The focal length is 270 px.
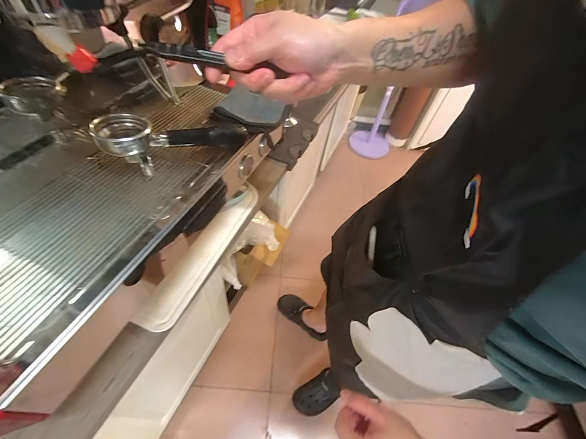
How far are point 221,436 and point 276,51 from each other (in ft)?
3.94

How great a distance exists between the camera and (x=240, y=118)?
46.4cm

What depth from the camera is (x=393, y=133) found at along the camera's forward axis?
204.6 cm

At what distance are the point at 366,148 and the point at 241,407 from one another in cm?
184.1

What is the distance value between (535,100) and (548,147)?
0.04 m

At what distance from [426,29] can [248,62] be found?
0.20 m

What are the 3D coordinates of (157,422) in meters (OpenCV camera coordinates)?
(-0.395, 0.592, 0.792)

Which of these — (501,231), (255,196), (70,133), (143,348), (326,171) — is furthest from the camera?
(326,171)

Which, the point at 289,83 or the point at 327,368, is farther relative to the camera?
the point at 327,368

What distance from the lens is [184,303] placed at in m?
0.43

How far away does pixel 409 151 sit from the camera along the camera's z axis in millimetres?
2018

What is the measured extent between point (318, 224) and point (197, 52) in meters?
1.31

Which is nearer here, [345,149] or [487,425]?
[487,425]

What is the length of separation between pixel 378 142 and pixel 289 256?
127.8 cm

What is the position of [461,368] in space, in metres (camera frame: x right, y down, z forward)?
(0.212, 0.188, 0.342)

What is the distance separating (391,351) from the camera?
1.306ft

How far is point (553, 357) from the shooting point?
236 millimetres

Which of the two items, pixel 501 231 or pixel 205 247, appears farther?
pixel 205 247

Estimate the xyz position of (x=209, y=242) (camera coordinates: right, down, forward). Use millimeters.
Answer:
(-155, 42, 501)

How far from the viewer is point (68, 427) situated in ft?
1.07

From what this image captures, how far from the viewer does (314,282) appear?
1.35 meters

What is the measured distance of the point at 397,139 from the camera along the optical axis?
6.639 ft

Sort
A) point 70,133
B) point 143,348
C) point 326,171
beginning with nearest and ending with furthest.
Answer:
point 143,348 → point 70,133 → point 326,171
